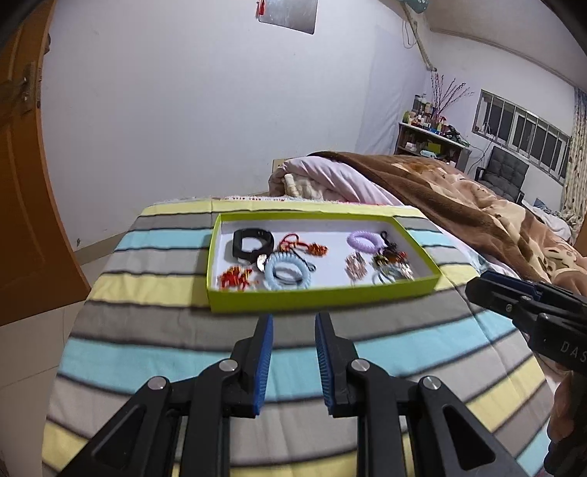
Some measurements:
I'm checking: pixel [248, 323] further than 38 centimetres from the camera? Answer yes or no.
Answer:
no
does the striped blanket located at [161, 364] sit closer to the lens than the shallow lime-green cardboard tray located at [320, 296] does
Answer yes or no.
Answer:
yes
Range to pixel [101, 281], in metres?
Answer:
0.224 metres
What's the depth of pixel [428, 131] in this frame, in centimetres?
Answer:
189.0 centimetres
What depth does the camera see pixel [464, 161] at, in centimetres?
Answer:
185.0 centimetres
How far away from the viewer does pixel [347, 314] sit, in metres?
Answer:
0.236 metres
